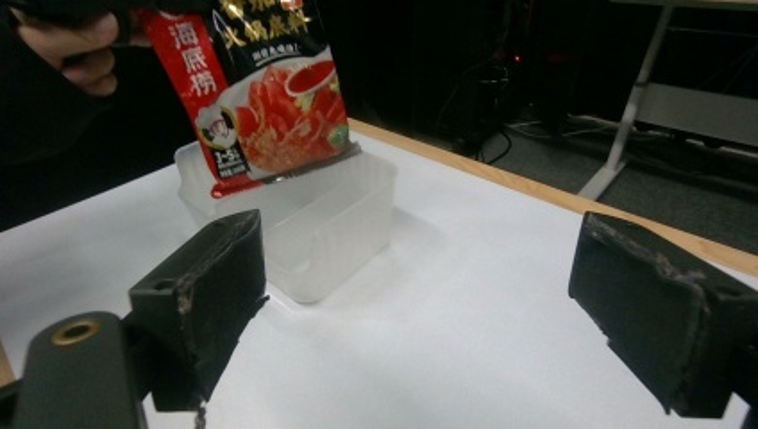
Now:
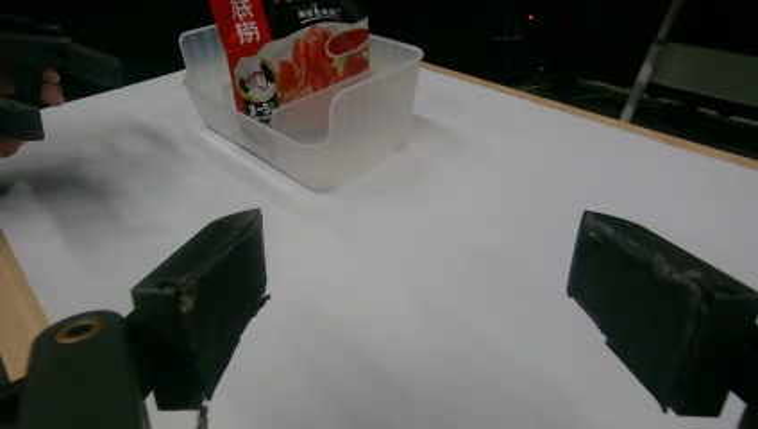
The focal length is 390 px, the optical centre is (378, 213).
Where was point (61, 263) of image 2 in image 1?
hidden
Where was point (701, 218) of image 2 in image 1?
hidden
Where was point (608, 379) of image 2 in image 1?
out of view
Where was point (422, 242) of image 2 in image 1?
[402, 359]
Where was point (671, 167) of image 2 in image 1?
hidden
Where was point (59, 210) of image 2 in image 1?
hidden
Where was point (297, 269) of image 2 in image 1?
[284, 395]
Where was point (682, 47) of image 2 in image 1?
[663, 87]
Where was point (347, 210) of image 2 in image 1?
[332, 324]
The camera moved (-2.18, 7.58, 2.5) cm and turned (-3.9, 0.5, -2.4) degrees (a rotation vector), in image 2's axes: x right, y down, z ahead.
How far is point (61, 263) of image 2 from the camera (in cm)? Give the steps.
Same point in image 1: hidden, so can't triangulate
Estimated depth ≈ 28.4 cm
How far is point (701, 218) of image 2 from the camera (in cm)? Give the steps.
Same point in image 1: hidden, so can't triangulate
Estimated depth ≈ 31.1 cm
